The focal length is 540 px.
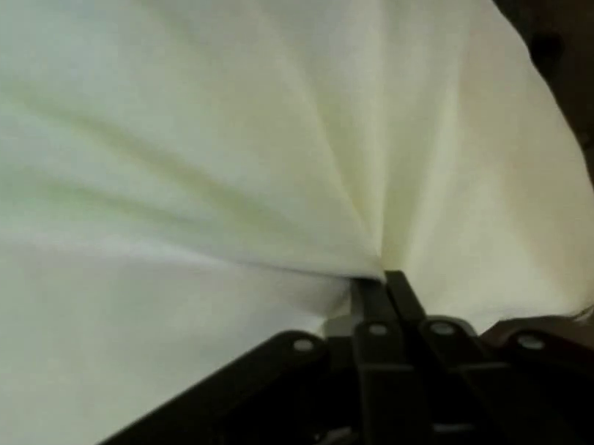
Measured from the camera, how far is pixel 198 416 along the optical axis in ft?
0.314

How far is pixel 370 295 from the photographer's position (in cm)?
15.0

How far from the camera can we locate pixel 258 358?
4.52 inches

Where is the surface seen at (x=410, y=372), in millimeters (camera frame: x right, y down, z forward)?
(22, 29, 103)

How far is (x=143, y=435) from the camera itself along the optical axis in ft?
0.298

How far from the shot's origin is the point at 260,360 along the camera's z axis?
0.374ft

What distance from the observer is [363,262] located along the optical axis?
165 mm

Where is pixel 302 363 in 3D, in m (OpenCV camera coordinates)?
(0.001, 0.030, 0.113)

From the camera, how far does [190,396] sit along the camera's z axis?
0.333ft

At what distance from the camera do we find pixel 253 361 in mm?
113

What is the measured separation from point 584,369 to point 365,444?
2.23 inches

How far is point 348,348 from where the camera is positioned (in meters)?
0.128

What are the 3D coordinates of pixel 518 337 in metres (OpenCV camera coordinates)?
(0.051, 0.026, 0.123)
